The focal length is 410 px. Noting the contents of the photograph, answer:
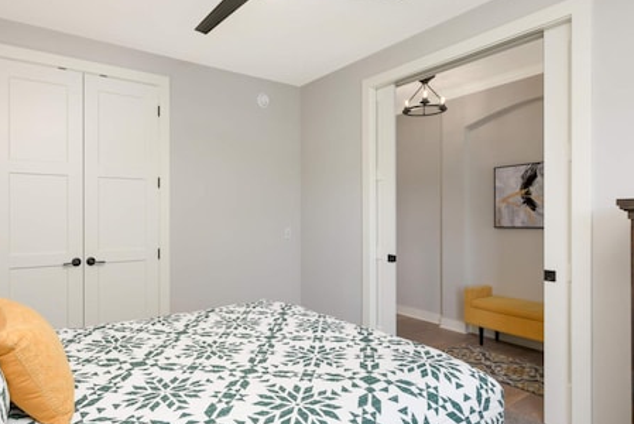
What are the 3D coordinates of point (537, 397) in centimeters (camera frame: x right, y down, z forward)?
(153, 132, 310)

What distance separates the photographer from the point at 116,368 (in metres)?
1.52

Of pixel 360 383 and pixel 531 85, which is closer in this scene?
pixel 360 383

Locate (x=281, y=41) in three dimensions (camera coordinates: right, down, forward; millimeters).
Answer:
(-302, -1384, 3323)

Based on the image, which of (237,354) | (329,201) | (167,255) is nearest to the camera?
(237,354)

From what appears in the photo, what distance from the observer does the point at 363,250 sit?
3.77 meters

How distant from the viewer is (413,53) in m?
3.37

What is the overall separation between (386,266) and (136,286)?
2.18 m

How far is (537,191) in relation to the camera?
4.43 m

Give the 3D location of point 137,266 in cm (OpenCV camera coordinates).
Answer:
(-154, 47, 332)

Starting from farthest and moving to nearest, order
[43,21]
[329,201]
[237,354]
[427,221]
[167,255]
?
[427,221] > [329,201] > [167,255] > [43,21] > [237,354]

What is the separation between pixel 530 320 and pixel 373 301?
4.85 feet

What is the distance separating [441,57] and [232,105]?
1917mm

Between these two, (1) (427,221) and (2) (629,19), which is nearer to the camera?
(2) (629,19)

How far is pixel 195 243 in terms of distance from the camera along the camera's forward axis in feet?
12.1

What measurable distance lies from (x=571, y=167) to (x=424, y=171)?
290 cm

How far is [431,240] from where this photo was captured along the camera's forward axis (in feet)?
17.6

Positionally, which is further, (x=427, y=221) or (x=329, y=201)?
(x=427, y=221)

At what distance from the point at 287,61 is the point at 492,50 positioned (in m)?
1.69

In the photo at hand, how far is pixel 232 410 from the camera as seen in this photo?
1212 mm

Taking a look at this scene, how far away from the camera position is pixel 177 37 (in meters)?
3.14

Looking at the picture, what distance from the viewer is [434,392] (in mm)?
1458

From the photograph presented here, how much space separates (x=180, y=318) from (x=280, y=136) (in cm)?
252
